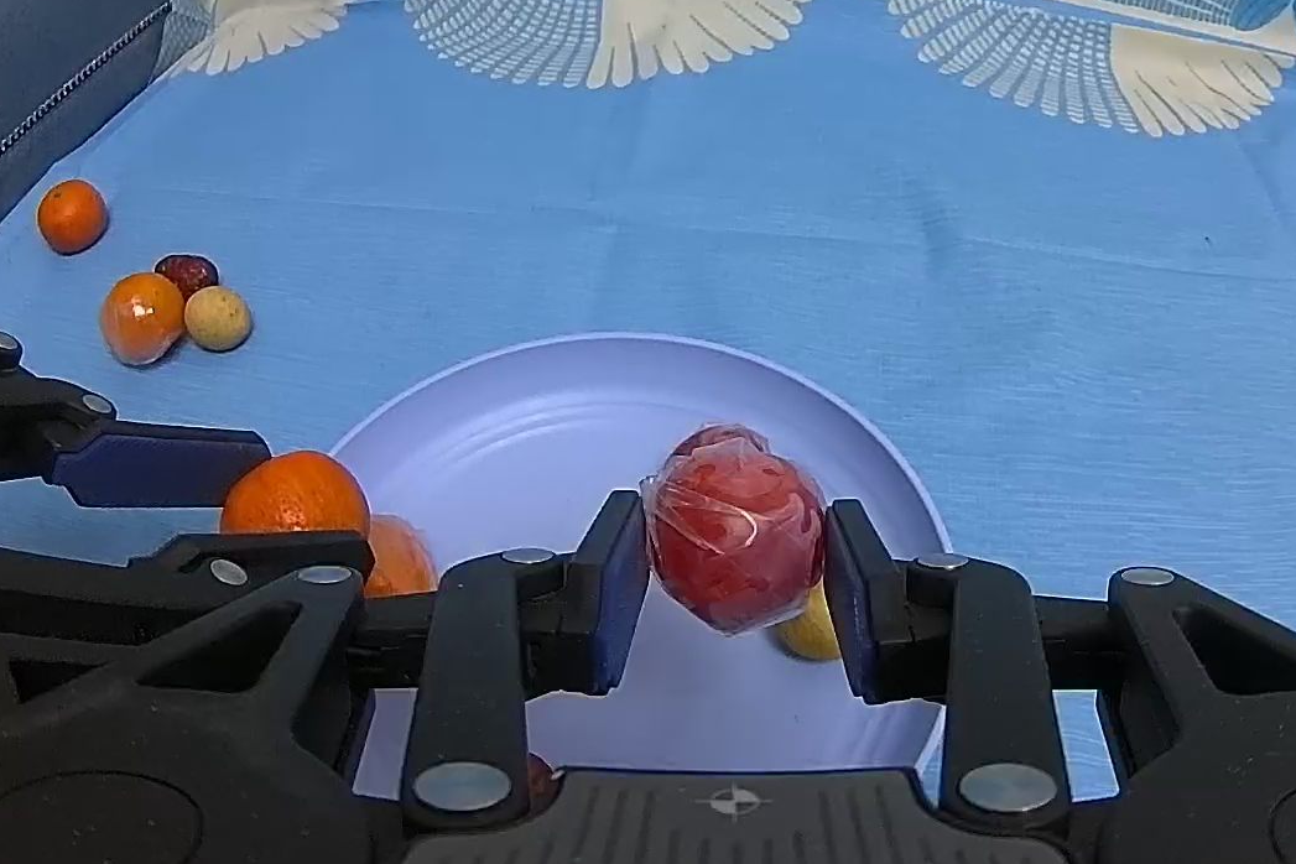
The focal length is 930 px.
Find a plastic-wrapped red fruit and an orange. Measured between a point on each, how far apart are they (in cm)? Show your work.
Plastic-wrapped red fruit: pixel (734, 519), depth ≈ 13.5 cm
Orange: pixel (301, 490), depth ≈ 18.6 cm
Offset in the image plane ≈ 9.7 cm
Depth offset = 18.6 − 13.5 = 5.1 cm
Distance = √(offset in the image plane² + depth offset²) = √(9.7² + 5.1²) = 11.0 cm
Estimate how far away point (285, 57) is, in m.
0.532
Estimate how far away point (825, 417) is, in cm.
29.4
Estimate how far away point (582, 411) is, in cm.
31.5
